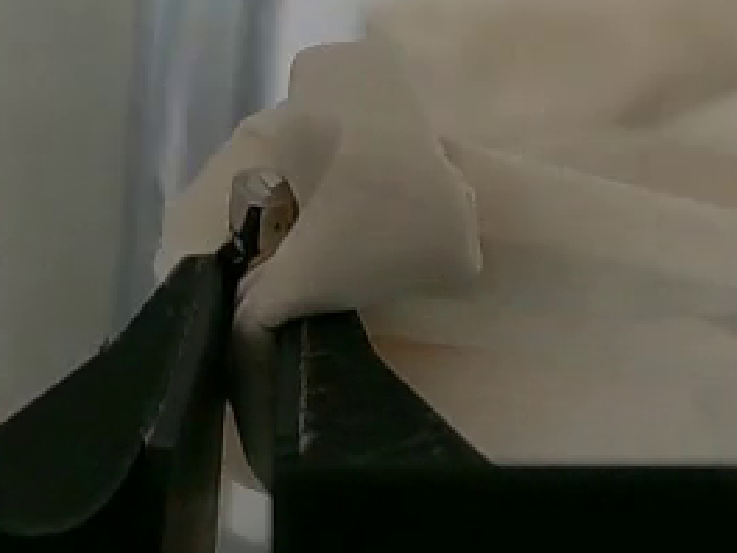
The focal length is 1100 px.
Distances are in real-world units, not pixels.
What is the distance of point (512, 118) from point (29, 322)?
0.568ft

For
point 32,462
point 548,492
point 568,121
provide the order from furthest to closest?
point 568,121 > point 32,462 > point 548,492

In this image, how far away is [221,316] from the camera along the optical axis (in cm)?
13.5

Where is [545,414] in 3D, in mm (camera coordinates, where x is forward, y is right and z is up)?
(247, 38, -30)

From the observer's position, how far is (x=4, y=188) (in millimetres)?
327

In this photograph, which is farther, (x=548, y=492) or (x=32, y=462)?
(x=32, y=462)

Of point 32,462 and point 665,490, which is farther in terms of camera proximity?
point 32,462

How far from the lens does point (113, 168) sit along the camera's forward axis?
378 mm

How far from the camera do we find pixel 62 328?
1.260 feet

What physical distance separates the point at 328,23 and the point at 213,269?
18.4 centimetres

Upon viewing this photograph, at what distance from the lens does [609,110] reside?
29.8 centimetres

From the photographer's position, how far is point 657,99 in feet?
0.964

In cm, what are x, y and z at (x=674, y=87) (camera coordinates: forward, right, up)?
(29.2, 8.1, 5.0)

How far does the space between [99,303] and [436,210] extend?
276 mm

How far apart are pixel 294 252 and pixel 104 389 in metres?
0.044

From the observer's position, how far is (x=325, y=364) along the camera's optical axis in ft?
0.348

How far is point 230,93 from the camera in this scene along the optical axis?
1.112ft

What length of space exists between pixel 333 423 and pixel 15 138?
10.28 inches

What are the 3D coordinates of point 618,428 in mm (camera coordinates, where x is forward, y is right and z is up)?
(253, 55, -33)

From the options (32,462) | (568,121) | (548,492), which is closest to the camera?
(548,492)

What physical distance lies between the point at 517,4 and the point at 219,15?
0.310 feet

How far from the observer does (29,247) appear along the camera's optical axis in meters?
0.349
